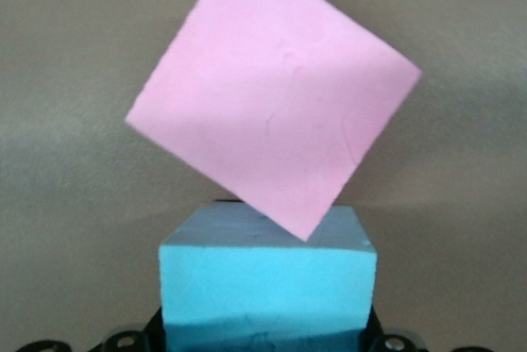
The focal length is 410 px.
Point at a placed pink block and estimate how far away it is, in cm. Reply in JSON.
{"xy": [270, 93], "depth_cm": 11.5}
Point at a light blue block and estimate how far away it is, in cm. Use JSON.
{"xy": [266, 309], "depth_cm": 11.6}
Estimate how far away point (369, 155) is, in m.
0.18
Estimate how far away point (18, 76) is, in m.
0.18
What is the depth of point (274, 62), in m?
0.11
